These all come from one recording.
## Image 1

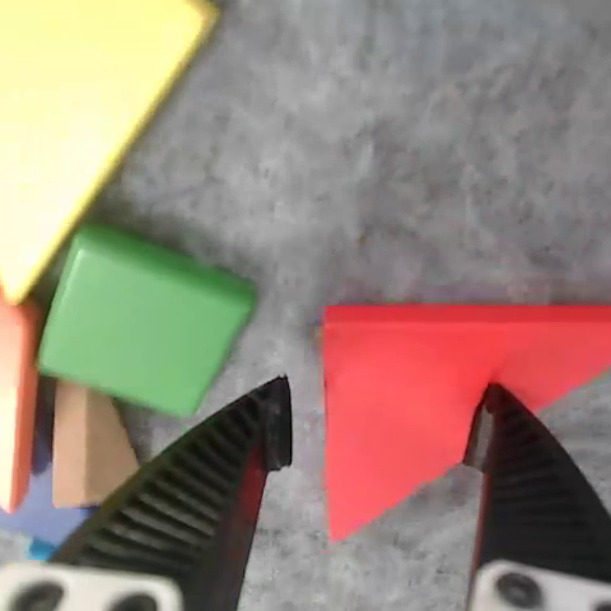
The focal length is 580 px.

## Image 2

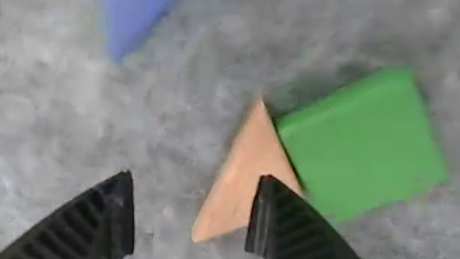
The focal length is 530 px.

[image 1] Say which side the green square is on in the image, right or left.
left
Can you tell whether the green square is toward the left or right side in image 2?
right
